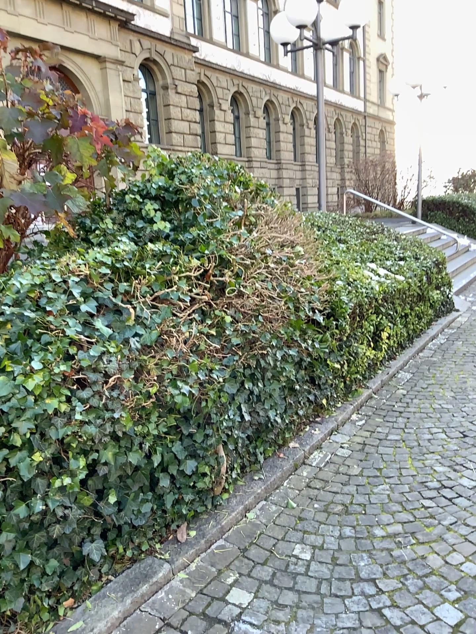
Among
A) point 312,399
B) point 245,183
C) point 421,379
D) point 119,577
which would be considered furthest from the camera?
point 421,379

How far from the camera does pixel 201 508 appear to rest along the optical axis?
2740 mm

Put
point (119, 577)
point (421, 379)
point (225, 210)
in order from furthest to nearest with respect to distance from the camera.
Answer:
point (421, 379) → point (225, 210) → point (119, 577)

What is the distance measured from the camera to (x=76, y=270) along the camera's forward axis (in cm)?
231

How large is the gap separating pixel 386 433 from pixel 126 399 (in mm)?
2109

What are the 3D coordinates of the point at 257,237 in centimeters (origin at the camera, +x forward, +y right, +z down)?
(347, 14, -48)

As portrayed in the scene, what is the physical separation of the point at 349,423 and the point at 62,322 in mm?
2492

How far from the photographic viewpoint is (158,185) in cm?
320

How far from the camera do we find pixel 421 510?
271 cm

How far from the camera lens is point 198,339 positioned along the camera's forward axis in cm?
271

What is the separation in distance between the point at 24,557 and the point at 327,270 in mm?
3110

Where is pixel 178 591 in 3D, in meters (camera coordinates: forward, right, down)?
(2.22, -0.25, 1.19)

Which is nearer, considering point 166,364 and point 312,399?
point 166,364

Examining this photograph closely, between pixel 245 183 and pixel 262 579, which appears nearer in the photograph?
pixel 262 579

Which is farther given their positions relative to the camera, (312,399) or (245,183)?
(245,183)

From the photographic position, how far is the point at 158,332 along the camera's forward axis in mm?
2439

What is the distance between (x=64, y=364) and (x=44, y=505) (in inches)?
21.7

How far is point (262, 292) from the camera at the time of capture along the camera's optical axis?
10.6 feet

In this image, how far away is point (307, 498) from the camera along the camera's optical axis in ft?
9.59

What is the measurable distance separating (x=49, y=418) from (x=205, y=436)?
1026 mm

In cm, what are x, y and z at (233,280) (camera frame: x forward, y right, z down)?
(306, -2, -18)

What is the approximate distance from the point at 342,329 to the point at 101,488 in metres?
2.56

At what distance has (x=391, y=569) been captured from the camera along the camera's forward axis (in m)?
2.33
